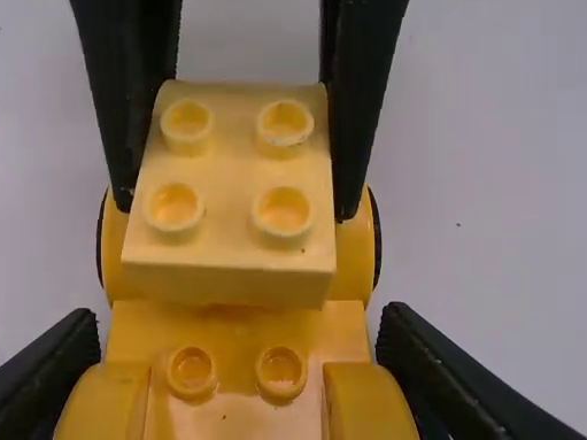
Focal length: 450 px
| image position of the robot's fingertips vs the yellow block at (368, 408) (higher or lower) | Higher. |
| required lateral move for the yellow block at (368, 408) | Right. |
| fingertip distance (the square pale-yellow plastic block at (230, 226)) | 0.032 metres. |
